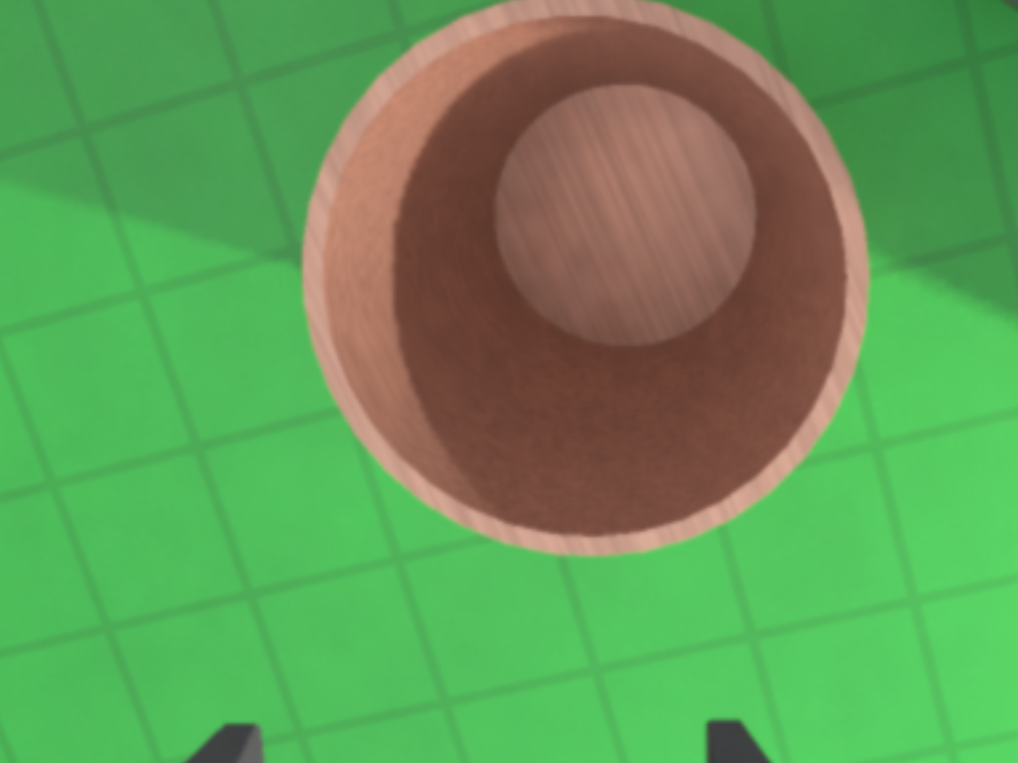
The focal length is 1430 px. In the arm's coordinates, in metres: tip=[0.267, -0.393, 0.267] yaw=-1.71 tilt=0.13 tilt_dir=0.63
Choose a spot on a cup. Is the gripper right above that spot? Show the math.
Cup: at (586, 275)
Going straight down, the gripper lands at: (644, 312)
Offset right in the picture ≈ -0.012 m
Offset up in the picture ≈ 0.006 m
Picture right, in the arm's axes = (cos(yaw), sin(yaw)) = (cos(-1.71), sin(-1.71)) = (-0.139, -0.990)
Picture up, in the arm's axes = (-sin(yaw), cos(yaw)) = (0.990, -0.139)
Move = offset right · picture right + offset up · picture up = -0.012 · (-0.139, -0.990) + 0.006 · (0.990, -0.139) = (0.008, 0.011) m
New position = tip + move = (0.267, -0.393) + (0.008, 0.011) = (0.275, -0.382) m
Distance to move = √(0.008² + 0.011²) = 0.014 m
Lined up (within 0.02 m)? 0.014 < 0.02, so yes
